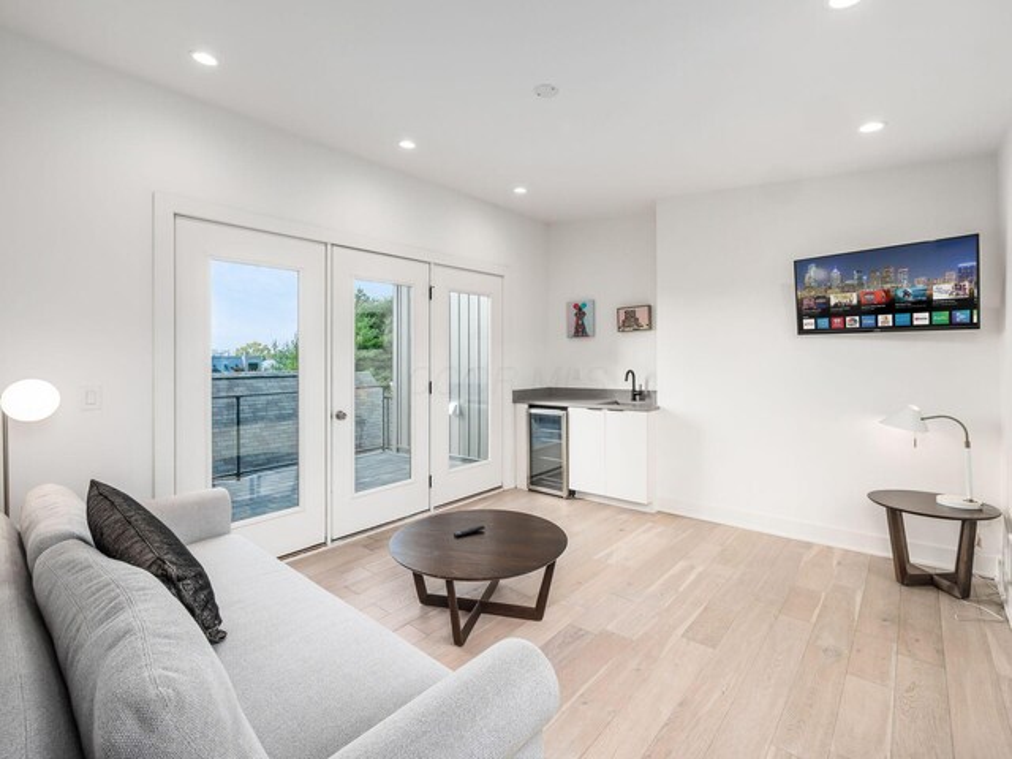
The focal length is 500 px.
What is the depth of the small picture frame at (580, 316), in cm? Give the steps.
Edge pixels: (580, 299), (580, 338)
True span ≈ 39.2 cm
Span in pixels = 338 - 299 = 39 px
Depth = focal length × true span / span in pixels = 500 × 39.2 / 39 = 502.6 cm
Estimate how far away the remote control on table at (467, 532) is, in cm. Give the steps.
Edge pixels: (453, 535), (485, 529)
True span ≈ 16.9 cm
Span in pixels = √((485 - 453)² + (535 - 529)²) = 33 px
Depth = focal length × true span / span in pixels = 500 × 16.9 / 33 = 256.1 cm
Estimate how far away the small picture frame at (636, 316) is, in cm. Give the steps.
Edge pixels: (616, 318), (653, 318)
True span ≈ 34.8 cm
Span in pixels = 653 - 616 = 37 px
Depth = focal length × true span / span in pixels = 500 × 34.8 / 37 = 470.3 cm
